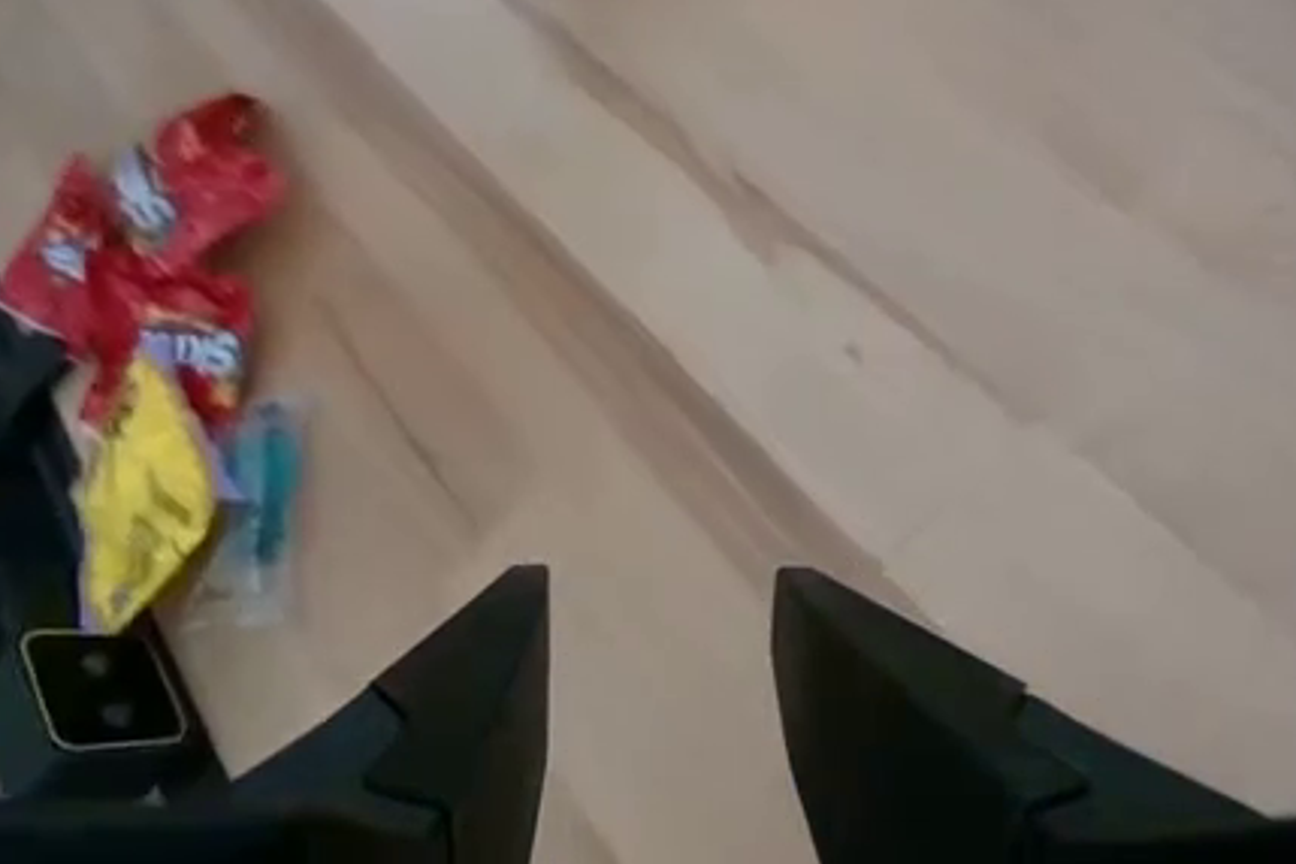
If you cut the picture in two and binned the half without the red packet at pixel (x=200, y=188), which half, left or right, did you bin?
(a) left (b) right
b
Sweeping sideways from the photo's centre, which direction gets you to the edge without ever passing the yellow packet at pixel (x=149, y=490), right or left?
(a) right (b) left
a
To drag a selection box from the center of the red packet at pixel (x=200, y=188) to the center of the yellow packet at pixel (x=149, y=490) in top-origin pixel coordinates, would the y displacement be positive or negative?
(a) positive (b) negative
a
